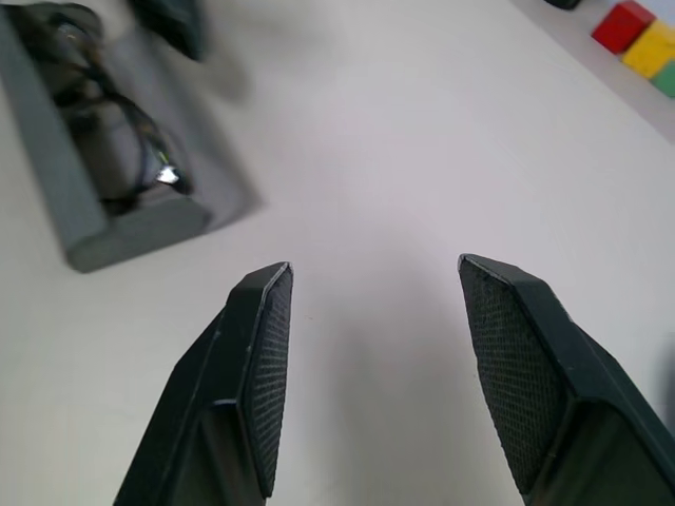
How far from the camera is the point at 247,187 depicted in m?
0.223

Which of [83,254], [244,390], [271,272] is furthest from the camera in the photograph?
[83,254]

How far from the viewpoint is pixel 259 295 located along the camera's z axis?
0.075 meters

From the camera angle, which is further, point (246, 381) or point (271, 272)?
point (271, 272)

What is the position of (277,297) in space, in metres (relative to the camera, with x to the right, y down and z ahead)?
(-0.011, 0.009, 0.084)

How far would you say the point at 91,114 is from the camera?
201 mm

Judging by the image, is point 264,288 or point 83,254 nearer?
point 264,288

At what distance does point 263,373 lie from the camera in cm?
6.9

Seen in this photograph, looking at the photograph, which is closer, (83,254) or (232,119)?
(83,254)

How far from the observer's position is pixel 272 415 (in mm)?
75

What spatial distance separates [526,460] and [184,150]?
0.692 ft

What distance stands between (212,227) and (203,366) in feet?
0.484

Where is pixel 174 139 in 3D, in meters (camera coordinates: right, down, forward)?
(-0.085, -0.061, 0.225)

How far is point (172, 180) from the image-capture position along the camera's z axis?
0.637 feet

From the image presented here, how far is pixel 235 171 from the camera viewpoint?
0.226 m

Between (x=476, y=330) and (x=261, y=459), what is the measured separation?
0.174ft

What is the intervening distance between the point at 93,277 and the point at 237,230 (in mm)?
66

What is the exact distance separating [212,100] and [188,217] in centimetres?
9.5

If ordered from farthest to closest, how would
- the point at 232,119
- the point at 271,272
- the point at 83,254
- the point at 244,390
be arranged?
the point at 232,119
the point at 83,254
the point at 271,272
the point at 244,390

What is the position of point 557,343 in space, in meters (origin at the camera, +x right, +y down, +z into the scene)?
(0.034, 0.014, 0.063)

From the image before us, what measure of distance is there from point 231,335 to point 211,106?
0.211m

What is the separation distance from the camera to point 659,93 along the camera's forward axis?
0.450 metres

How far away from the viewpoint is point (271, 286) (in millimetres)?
81
